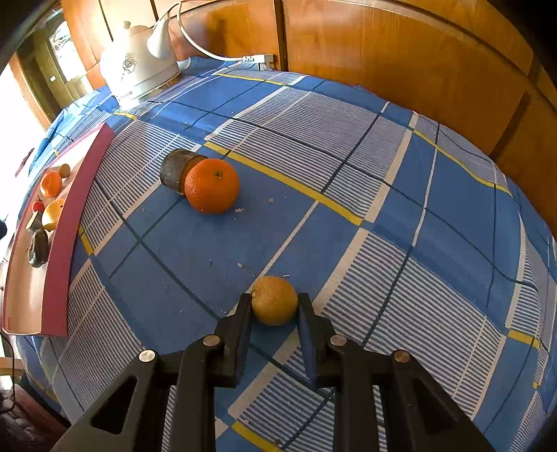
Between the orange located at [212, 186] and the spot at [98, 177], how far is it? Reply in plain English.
Between the spot at [98, 177] and the orange located at [212, 186], the distance is 0.192 metres.
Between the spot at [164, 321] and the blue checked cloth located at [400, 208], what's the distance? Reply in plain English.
Measured point to point, the spot at [164, 321] and the blue checked cloth located at [400, 208] are 0.187 metres apart.
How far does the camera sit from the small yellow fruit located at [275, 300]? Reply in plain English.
In camera coordinates, the small yellow fruit located at [275, 300] has a depth of 0.102 metres.
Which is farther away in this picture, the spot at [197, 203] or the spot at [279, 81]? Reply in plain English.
Comparing the spot at [197, 203] with the spot at [279, 81], the object at greater depth is the spot at [279, 81].
